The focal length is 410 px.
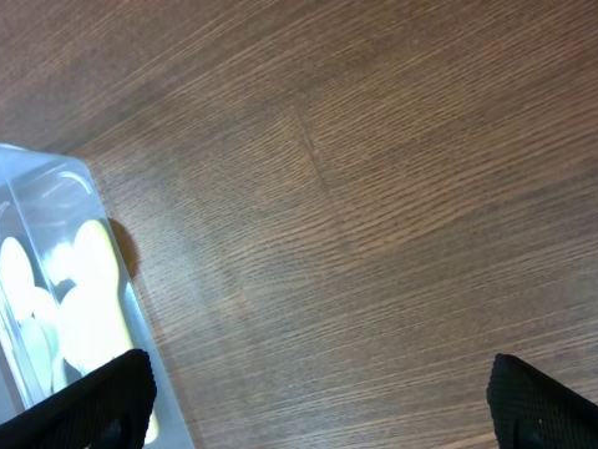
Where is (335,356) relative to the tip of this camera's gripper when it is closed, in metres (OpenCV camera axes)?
(0.018, 0.047, 0.154)

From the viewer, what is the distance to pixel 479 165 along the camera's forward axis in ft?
0.70

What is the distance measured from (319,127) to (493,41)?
10.4cm

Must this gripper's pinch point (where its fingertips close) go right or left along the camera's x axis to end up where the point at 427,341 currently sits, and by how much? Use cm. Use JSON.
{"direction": "right", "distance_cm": 7.0}

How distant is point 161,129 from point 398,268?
178 millimetres

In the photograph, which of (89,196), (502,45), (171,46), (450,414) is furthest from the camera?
(89,196)

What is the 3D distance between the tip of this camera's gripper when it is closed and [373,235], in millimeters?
148

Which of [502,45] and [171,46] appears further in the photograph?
[171,46]

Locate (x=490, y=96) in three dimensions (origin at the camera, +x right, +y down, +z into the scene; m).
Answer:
(0.103, -0.068, 0.210)

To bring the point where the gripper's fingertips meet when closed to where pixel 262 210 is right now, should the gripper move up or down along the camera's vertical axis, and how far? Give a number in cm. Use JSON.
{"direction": "up", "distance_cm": 4.3}

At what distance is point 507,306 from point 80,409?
21.1 cm

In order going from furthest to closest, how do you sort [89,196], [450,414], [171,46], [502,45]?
[89,196] > [171,46] > [450,414] > [502,45]

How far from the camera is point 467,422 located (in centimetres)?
22.7

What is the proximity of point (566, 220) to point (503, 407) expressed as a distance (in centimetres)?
15.8

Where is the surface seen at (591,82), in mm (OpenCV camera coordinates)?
(148, -72, 195)

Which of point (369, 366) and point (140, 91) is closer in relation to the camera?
point (369, 366)

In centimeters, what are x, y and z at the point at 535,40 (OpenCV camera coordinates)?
(12.3, -9.6, 20.2)

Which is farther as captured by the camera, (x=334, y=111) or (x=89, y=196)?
(x=89, y=196)

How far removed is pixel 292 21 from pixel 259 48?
25 millimetres

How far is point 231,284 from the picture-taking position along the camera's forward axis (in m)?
0.27

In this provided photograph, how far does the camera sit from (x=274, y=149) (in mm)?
249

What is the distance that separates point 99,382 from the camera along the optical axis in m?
0.08

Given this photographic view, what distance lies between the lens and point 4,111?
31.2cm

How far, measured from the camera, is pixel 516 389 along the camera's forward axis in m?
0.08

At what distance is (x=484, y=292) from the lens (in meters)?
0.22

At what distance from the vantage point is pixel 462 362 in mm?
226

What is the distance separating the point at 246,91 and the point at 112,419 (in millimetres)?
210
